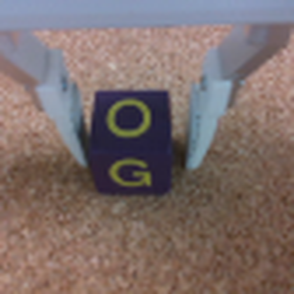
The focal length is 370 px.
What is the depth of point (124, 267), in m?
0.155
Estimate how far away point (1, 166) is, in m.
0.189
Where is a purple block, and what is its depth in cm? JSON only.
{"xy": [131, 152], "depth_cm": 16.0}
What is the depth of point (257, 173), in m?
0.182
